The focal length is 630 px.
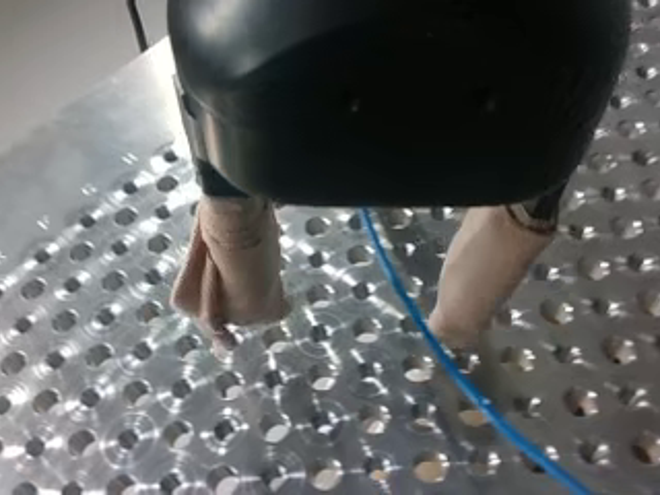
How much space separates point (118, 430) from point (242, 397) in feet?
0.123

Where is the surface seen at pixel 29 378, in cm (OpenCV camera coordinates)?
(-9.4, 4.1, 19.7)

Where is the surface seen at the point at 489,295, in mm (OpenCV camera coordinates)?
(36, 11, 142)

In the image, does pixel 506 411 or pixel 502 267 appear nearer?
pixel 502 267

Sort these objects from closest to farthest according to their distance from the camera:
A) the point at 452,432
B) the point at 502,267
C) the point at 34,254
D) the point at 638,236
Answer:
the point at 502,267
the point at 452,432
the point at 638,236
the point at 34,254

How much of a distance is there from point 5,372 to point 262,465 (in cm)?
9.1

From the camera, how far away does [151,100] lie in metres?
0.269

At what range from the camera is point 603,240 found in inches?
7.89

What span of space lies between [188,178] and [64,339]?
0.074m

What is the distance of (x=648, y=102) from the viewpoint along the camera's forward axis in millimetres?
232

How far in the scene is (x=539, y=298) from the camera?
7.53 inches

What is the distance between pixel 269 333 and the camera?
0.196 metres

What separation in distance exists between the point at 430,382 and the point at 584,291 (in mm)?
56

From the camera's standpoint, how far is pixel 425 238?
0.688 ft

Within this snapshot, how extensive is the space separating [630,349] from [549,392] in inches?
1.07

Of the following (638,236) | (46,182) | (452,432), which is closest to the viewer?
(452,432)

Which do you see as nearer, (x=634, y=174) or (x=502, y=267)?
(x=502, y=267)

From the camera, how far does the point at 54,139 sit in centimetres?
26.2

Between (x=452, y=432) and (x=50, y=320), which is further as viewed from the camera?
(x=50, y=320)

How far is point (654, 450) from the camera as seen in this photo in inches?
6.37

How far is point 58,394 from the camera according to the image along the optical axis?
0.192 meters

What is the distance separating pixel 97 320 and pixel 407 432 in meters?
0.107

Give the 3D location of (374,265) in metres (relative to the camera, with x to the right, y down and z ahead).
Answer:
(0.015, 0.006, 0.206)
